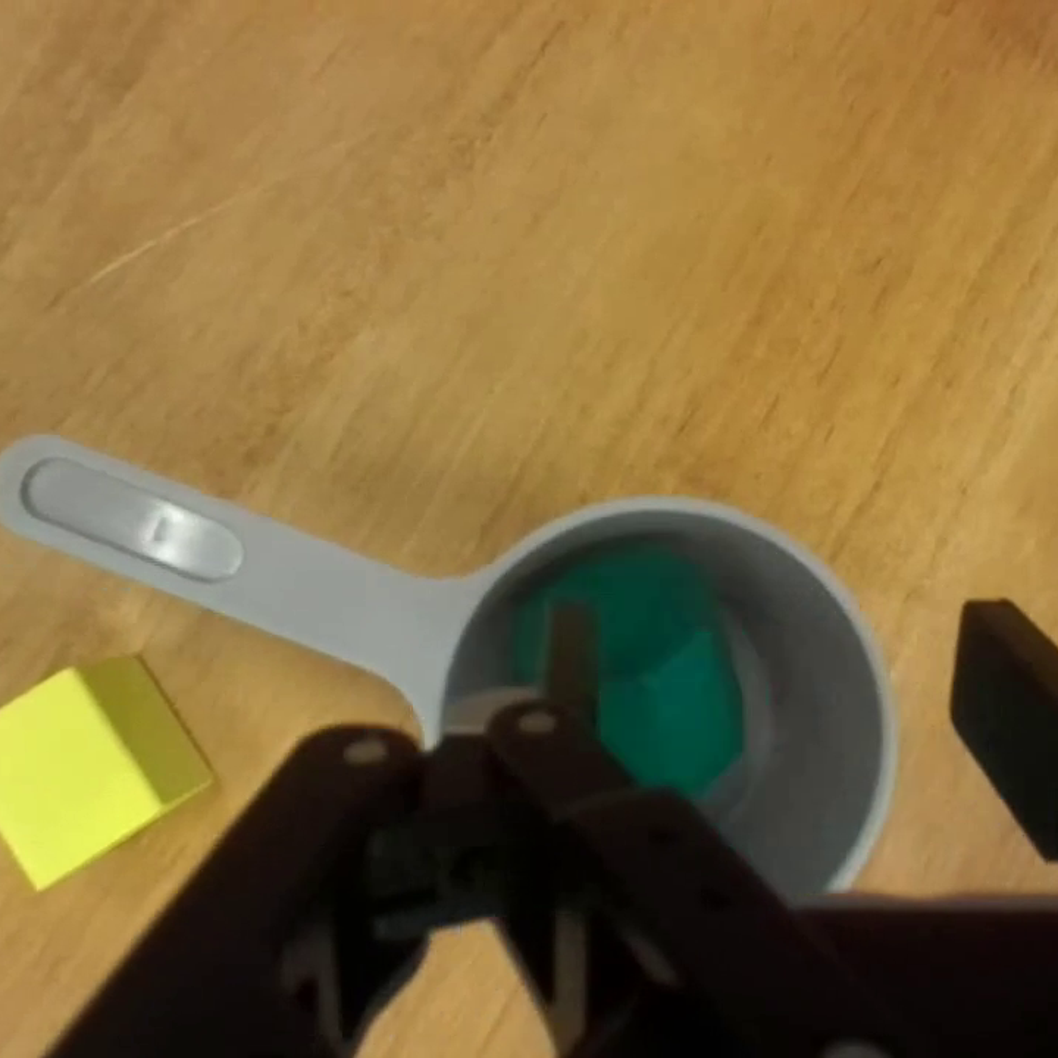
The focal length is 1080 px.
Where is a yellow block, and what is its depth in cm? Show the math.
Pixel: (78, 761)
Endpoints: (34, 688), (126, 837)
Size in the image = √((126 − 34)² + (837 − 688)²) = 175 px
Actual size ≈ 3.4 cm
Distance = focal length × actual size / size in the image = 1080 × 3.4 / 175 = 21.0 cm
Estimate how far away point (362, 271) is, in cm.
25.7
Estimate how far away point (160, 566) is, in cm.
18.7
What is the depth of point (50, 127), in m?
0.252
